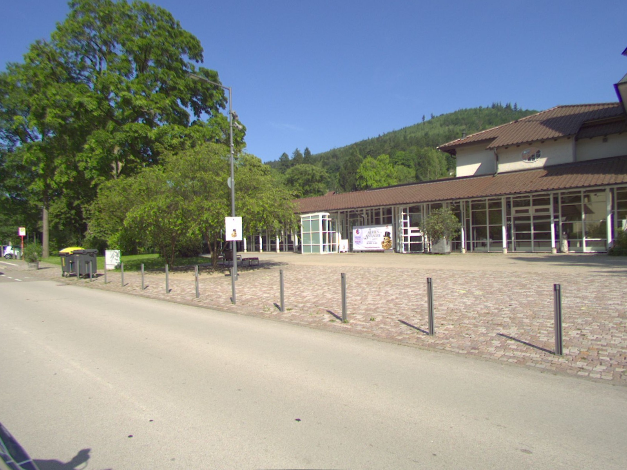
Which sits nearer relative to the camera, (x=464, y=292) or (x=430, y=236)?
(x=464, y=292)

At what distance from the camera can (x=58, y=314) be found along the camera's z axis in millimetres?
8922

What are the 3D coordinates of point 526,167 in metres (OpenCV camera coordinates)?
(13.94, -4.31, 25.96)

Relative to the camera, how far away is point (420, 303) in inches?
347

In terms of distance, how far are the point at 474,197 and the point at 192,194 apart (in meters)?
15.7

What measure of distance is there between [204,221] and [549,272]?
12279 mm

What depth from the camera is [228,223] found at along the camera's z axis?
1436 centimetres

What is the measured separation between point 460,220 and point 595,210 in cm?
878

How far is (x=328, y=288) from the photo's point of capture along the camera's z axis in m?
11.8

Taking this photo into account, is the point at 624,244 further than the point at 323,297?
Yes

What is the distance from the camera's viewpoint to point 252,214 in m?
16.2

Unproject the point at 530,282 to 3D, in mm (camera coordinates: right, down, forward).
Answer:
(5858, 1267, 10754)

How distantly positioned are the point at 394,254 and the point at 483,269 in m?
12.3

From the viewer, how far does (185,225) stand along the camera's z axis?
17.3 meters

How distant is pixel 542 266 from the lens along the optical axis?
581 inches

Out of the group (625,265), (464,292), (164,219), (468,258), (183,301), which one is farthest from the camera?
(468,258)

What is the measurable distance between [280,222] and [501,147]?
17.0 meters

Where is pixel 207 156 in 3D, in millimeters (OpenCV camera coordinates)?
(-4417, -3171, 16217)

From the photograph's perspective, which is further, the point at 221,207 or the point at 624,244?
the point at 624,244

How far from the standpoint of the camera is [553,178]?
2209 cm

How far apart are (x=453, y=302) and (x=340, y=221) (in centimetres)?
2272

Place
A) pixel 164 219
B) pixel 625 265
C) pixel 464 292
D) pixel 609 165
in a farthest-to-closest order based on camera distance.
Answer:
1. pixel 609 165
2. pixel 164 219
3. pixel 625 265
4. pixel 464 292

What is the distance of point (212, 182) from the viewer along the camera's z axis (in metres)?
15.6
